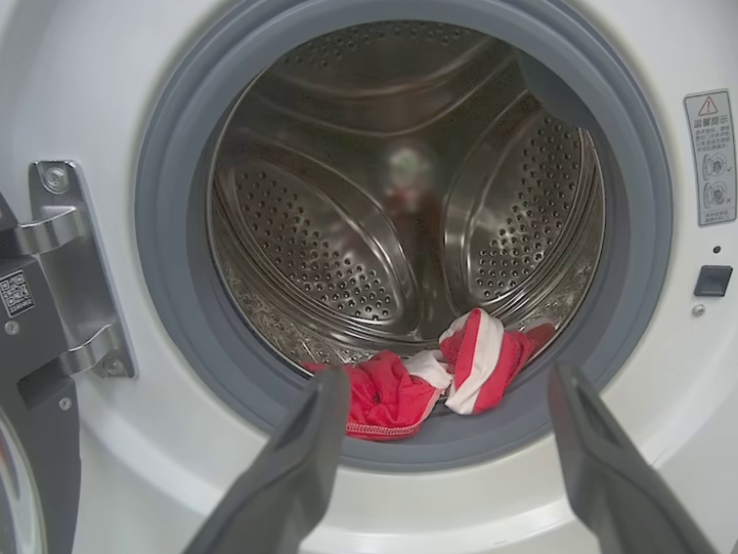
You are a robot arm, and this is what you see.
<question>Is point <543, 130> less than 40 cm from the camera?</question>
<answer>no</answer>
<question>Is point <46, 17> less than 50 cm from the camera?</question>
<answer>yes</answer>
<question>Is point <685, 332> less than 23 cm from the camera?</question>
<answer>no</answer>
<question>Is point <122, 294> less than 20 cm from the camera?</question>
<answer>no</answer>
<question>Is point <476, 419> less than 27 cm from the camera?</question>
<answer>no</answer>
